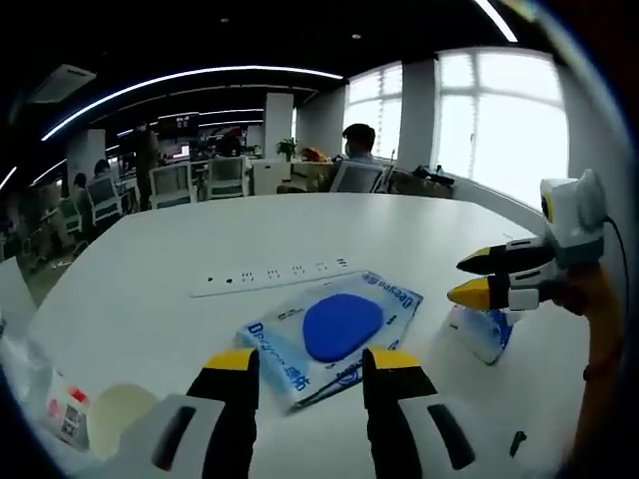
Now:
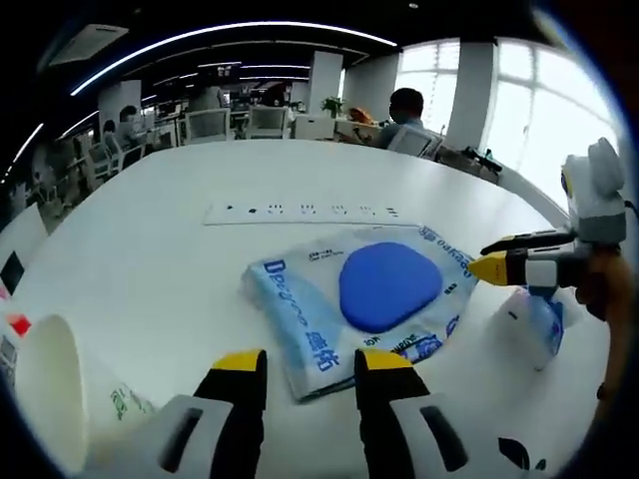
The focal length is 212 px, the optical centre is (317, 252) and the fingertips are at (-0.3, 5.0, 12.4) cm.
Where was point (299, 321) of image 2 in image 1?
[278, 362]
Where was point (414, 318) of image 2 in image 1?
[363, 347]
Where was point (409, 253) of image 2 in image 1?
[355, 300]
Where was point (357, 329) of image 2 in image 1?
[320, 361]
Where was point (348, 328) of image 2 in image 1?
[313, 362]
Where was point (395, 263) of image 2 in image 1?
[344, 310]
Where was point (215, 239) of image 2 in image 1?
[203, 310]
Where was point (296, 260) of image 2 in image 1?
[269, 322]
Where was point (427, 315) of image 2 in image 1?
[373, 343]
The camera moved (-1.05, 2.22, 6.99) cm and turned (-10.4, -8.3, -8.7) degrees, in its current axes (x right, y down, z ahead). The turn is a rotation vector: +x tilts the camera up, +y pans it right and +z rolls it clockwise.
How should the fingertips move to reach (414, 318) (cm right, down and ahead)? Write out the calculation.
Match in image 1: (363, 347)
Lens distortion: too large to triangulate
Estimated depth ~ 14.9 cm
Right of the camera ~ 7.7 cm
Down from the camera ~ 5.3 cm
From the fingertips = (right, down, depth) - fingertips = (7.7, 5.3, 14.9) - (-0.3, 5.0, 12.4) = (8.0, 0.3, 2.5) cm
If I closed now, would that point be between the fingertips? no
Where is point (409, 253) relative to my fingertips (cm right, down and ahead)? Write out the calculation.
Match in image 1: (355, 300)
Lens distortion: too large to triangulate
Estimated depth ~ 19.8 cm
Right of the camera ~ 9.3 cm
Down from the camera ~ 0.2 cm
From the fingertips = (right, down, depth) - fingertips = (9.3, 0.2, 19.8) - (-0.3, 5.0, 12.4) = (9.6, -4.8, 7.4) cm
If I closed now, would that point be between the fingertips? no
